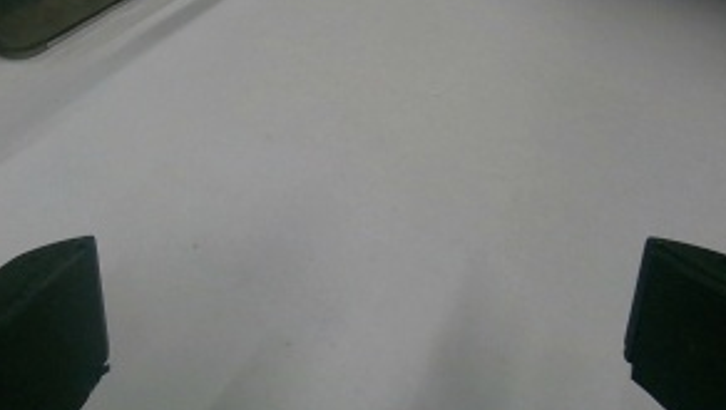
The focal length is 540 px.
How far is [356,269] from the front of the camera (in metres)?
0.154

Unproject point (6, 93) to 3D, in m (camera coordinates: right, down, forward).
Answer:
(-0.123, -0.039, 0.175)

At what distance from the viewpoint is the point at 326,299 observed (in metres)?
0.145

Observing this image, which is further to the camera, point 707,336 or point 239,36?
point 239,36

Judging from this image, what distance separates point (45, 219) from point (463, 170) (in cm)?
13.3

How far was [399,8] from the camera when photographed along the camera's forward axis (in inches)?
10.09

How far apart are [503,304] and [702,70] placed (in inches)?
7.20

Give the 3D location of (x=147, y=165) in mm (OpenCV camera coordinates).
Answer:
(-68, -13, 165)

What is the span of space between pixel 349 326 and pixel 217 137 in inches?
3.17

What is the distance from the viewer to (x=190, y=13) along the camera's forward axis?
22.6cm

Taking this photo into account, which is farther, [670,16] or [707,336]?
[670,16]

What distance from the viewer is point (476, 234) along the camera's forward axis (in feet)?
0.561

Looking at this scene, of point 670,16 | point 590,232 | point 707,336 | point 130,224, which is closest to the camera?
point 707,336

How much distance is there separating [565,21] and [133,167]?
218 millimetres

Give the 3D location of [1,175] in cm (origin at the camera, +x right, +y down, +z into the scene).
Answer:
(-10.8, -0.9, 15.2)

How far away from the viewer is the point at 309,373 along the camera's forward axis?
0.130 meters

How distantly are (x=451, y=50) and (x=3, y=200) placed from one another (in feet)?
0.595

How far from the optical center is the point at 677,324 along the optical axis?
3.04 inches

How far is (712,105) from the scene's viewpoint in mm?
245

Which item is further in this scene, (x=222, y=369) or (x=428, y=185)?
(x=428, y=185)

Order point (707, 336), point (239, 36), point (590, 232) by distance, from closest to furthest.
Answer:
point (707, 336)
point (590, 232)
point (239, 36)

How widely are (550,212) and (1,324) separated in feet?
0.535

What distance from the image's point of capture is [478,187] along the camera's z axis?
0.608 feet
